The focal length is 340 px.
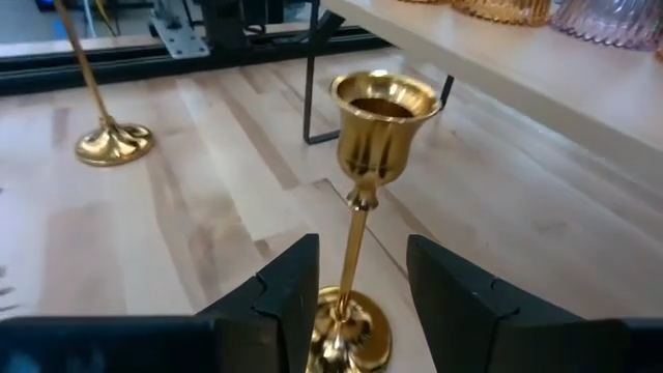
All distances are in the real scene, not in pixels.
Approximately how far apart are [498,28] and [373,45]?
0.42 meters

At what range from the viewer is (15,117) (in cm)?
35.1

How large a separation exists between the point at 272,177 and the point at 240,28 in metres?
0.28

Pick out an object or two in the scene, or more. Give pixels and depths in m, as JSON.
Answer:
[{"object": "stem", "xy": [353, 233], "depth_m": 0.137}]

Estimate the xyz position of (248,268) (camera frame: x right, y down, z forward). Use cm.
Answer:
(-6.1, 5.5, 23.5)

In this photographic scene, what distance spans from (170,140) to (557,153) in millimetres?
431

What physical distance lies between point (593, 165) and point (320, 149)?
12.09 inches

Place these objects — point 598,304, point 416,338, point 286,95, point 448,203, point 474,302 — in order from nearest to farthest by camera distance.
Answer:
point 474,302 → point 416,338 → point 598,304 → point 448,203 → point 286,95

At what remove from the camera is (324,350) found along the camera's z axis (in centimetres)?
18.7

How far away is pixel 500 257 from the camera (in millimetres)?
262

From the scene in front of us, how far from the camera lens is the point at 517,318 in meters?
0.06

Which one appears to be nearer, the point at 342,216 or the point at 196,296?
the point at 196,296

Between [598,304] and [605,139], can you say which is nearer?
[605,139]

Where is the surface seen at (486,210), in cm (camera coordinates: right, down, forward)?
(13.7, 1.9, 30.2)

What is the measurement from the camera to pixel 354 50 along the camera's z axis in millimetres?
587

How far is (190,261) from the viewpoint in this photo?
0.770 feet

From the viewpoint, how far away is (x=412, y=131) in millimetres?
97

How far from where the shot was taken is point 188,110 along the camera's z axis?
0.39 m
